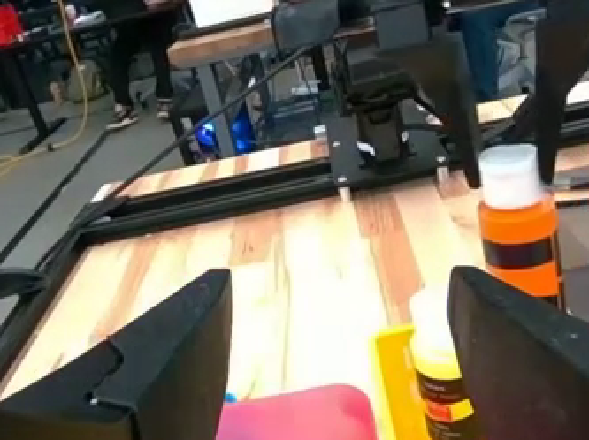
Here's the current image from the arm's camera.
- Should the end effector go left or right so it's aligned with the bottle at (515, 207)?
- Right
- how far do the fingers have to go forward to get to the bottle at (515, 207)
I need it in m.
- About 0.140 meters
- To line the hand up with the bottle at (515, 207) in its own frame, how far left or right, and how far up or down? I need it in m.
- Right 0.086 meters, then down 0.036 meters
